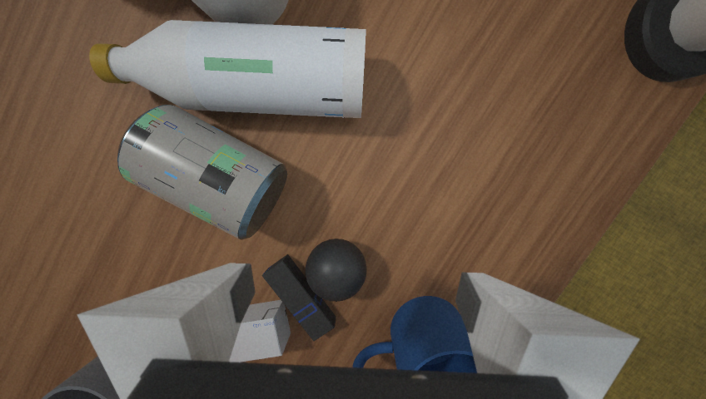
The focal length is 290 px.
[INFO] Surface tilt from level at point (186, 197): 26 degrees
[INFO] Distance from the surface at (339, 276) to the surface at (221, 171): 123 millimetres
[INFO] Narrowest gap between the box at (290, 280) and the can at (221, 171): 37 millimetres
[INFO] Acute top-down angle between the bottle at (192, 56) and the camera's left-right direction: 3 degrees
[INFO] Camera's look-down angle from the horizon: 82 degrees
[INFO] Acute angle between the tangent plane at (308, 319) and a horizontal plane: 0 degrees
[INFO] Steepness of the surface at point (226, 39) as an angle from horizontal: 21 degrees
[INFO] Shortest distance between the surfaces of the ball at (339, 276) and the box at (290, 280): 11 millimetres
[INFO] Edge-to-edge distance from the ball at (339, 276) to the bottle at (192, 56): 108 millimetres
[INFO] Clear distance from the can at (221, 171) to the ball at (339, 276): 53 millimetres
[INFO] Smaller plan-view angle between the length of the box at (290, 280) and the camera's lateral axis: 54 degrees
